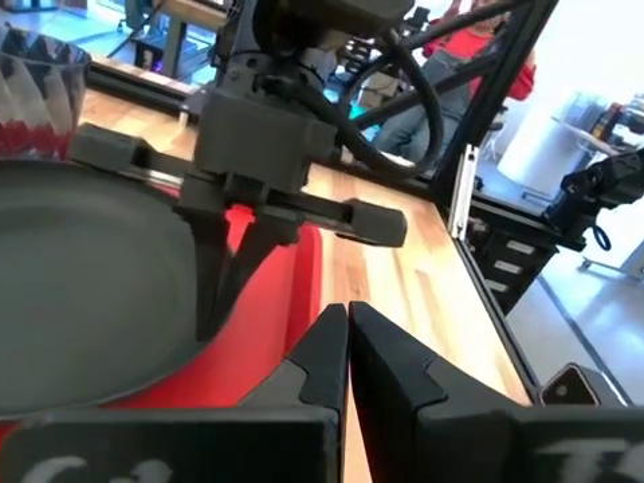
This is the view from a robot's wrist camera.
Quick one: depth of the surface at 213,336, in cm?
Approx. 24.9 centimetres.

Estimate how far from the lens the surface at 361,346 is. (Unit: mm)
Approx. 86 millimetres.

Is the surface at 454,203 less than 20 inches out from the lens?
No.

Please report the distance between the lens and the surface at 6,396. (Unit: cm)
Approx. 20.9 centimetres.

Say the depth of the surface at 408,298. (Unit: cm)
Approx. 45.0 centimetres.

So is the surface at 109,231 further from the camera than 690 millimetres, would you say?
No.

